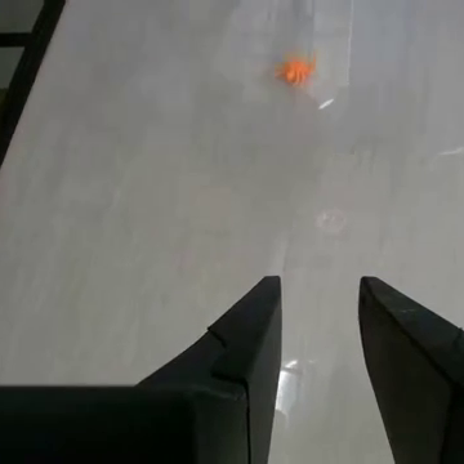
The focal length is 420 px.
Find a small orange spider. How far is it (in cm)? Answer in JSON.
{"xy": [294, 71], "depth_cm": 29.7}
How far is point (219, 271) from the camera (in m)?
0.25
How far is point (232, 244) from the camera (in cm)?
25.2
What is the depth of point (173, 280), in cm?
24.7
